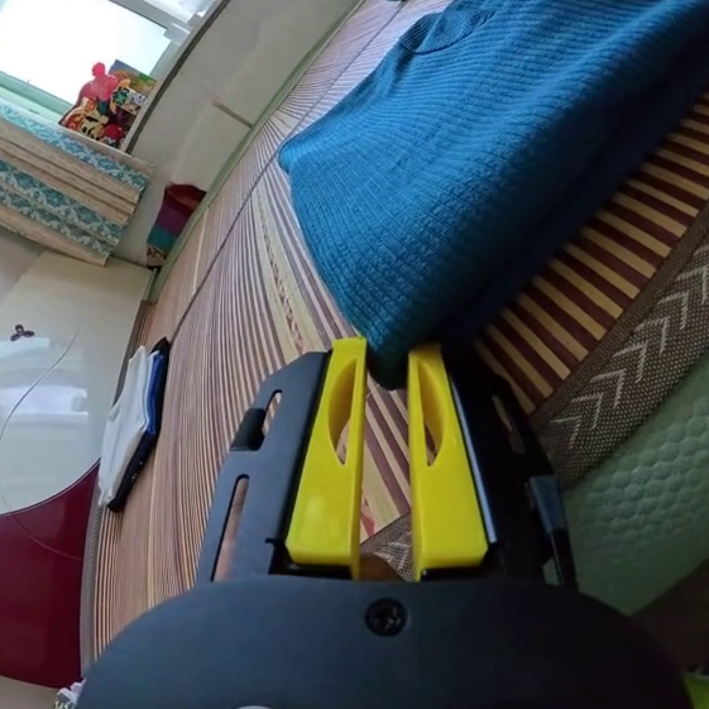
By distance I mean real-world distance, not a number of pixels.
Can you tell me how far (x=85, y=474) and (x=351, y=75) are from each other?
4.855 feet

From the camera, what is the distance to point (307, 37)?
152.1 cm

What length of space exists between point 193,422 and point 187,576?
0.25m

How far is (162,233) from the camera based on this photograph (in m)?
2.08

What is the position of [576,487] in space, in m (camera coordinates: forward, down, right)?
(0.149, 0.068, 0.111)

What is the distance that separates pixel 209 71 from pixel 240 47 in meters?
0.23

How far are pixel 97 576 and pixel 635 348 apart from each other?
4.277 ft

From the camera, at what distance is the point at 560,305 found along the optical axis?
17.6 centimetres

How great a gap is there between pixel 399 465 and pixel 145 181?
2312 mm

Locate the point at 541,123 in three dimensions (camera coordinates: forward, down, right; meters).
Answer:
(0.126, -0.105, 0.084)

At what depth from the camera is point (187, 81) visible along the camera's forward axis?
1.55 meters

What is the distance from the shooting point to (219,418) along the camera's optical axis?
0.47 m

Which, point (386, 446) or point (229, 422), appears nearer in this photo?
point (386, 446)

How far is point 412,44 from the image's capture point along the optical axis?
0.34 meters

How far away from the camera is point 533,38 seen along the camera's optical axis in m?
0.16

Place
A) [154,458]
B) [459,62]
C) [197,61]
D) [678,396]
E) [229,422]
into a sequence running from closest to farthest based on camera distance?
[678,396]
[459,62]
[229,422]
[154,458]
[197,61]

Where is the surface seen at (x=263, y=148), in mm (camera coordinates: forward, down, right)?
(1041, -680, -313)

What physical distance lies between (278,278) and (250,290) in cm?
8.5

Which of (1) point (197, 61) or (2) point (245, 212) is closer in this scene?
(2) point (245, 212)

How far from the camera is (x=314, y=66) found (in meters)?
1.20

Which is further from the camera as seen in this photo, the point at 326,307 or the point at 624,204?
the point at 326,307

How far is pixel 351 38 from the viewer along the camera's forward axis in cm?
86.8

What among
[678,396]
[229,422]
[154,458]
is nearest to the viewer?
[678,396]
